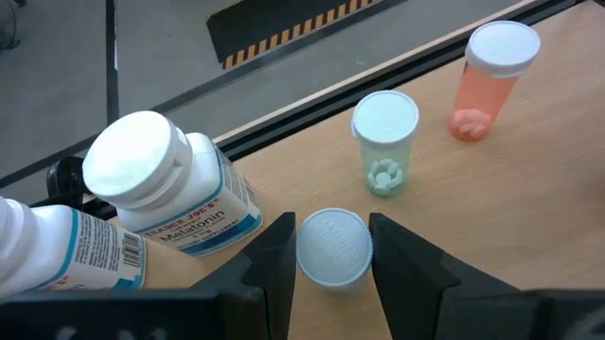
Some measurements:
Input: From this vantage point, how far off is the shelf board at (529, 189)?
Output: ~6.2 inches.
Input: distance camera the spot at pixel (243, 156)
Output: ~8.9 inches.
Input: The spot at pixel (187, 168) or the spot at pixel (415, 325), farther from camera?
Output: The spot at pixel (187, 168).
Input: From the camera, how far is the spot at pixel (515, 49)?
Output: ~5.0 inches.
Input: How far does the camera sit from the spot at pixel (457, 48)?
Output: ~8.9 inches.
Input: how far away is the spot at pixel (91, 102) from the camera in this shot
Output: ~64.0 inches.
